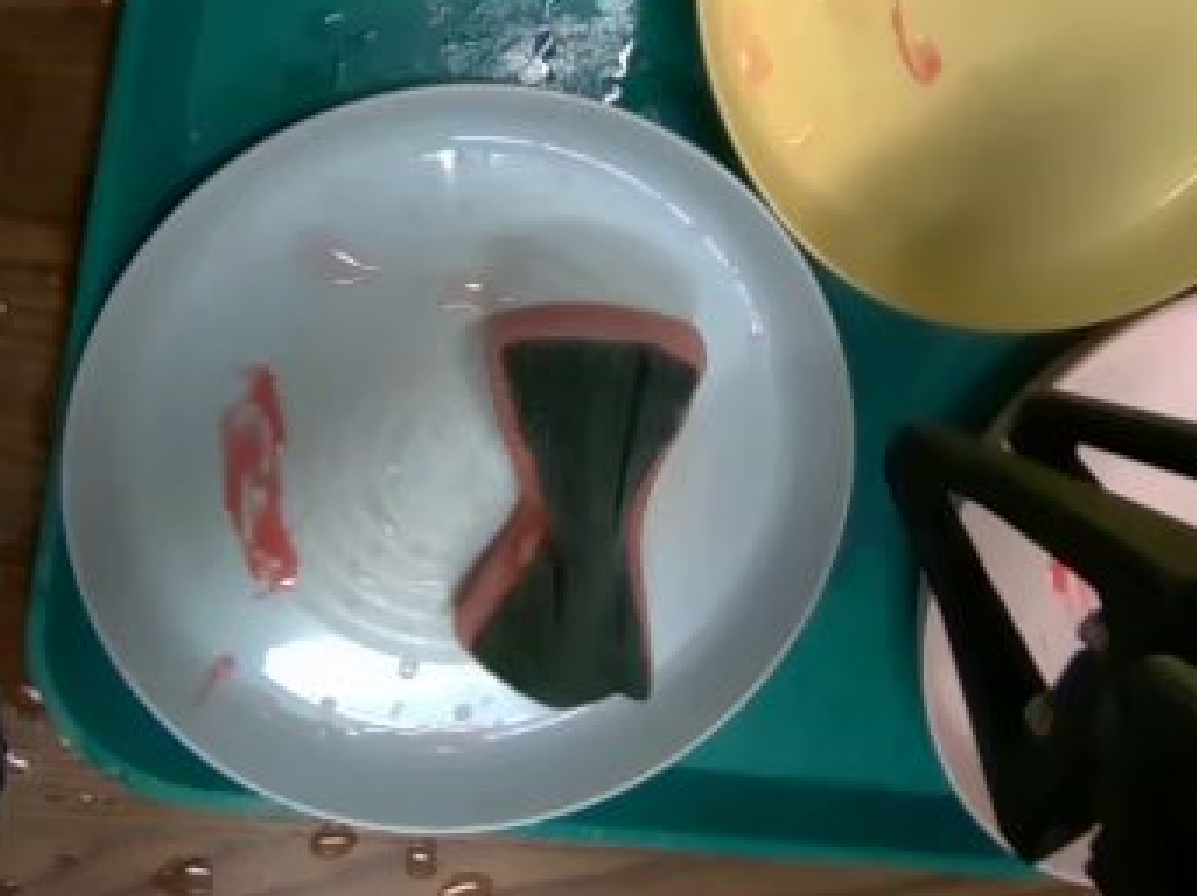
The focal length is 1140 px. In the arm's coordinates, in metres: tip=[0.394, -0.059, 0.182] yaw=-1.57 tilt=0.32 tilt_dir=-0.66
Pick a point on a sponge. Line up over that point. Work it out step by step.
Sponge: pixel (593, 365)
Going straight down, the gripper lands at: (398, 291)
Gap right in the image ≈ 0.042 m
Gap up in the image ≈ -0.013 m
Image right, in the arm's axes = (cos(yaw), sin(yaw)) = (cos(-1.57), sin(-1.57)) = (0.001, -1.000)
Image up, in the arm's axes = (-sin(yaw), cos(yaw)) = (1.000, 0.001)
Move = gap right · image right + gap up · image up = 0.042 · (0.001, -1.000) + (-0.013) · (1.000, 0.001) = (-0.013, -0.042) m
Goal = tip + move = (0.394, -0.059) + (-0.013, -0.042) = (0.381, -0.101) m
Distance to move = √((-0.013)² + (-0.042)²) = 0.044 m
Lined up already (within 0.02 m)? 0.044 ≥ 0.02, so no
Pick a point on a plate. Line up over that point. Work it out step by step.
Plate: pixel (453, 201)
Going straight down, the gripper lands at: (398, 291)
Gap right in the image ≈ 0.013 m
Gap up in the image ≈ 0.021 m
Image right, in the arm's axes = (cos(yaw), sin(yaw)) = (cos(-1.57), sin(-1.57)) = (0.001, -1.000)
Image up, in the arm's axes = (-sin(yaw), cos(yaw)) = (1.000, 0.001)
Move = gap right · image right + gap up · image up = 0.013 · (0.001, -1.000) + 0.021 · (1.000, 0.001) = (0.021, -0.013) m
Goal = tip + move = (0.394, -0.059) + (0.021, -0.013) = (0.415, -0.072) m
Distance to move = √(0.021² + (-0.013)²) = 0.025 m
Lined up already (within 0.02 m)? 0.025 ≥ 0.02, so no
